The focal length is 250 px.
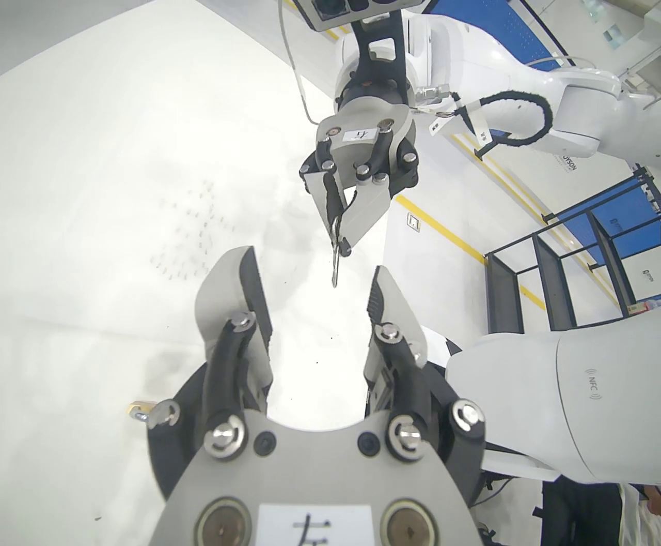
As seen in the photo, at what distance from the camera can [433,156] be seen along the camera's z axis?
2.441 meters

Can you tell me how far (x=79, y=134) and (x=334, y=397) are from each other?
0.454 meters

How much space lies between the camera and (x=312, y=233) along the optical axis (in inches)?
16.05

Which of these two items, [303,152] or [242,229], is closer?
[242,229]

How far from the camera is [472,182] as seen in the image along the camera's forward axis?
2.740 meters

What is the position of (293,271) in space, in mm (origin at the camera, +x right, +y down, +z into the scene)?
(-42, -4, 363)

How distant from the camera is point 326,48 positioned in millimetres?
2190

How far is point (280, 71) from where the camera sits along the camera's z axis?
1.697ft

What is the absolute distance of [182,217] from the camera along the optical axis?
299 mm

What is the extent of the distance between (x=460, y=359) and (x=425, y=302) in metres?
1.182

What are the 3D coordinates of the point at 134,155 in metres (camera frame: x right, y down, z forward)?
(-0.234, -0.148, 0.294)

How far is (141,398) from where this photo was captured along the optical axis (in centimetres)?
22.3

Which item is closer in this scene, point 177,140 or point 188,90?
point 177,140

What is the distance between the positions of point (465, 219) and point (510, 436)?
2352 millimetres

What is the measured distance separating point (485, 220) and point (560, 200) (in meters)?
2.131

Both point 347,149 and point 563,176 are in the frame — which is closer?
point 347,149

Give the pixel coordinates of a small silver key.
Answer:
(335, 260)

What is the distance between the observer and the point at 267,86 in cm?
47.4
